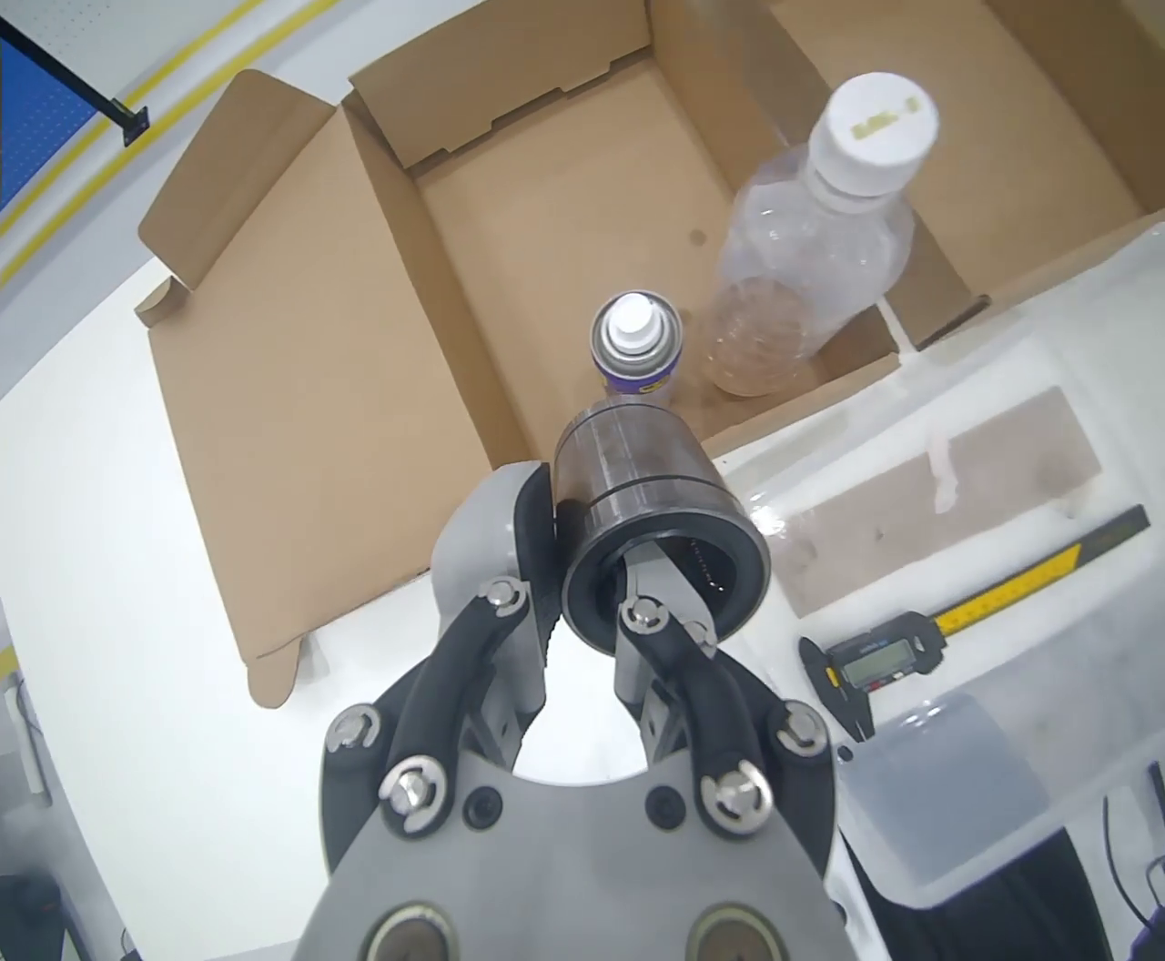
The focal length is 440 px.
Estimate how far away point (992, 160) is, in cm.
26.2
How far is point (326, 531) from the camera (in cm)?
29.4
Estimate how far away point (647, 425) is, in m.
0.139
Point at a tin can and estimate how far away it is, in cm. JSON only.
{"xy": [637, 335], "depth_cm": 18.5}
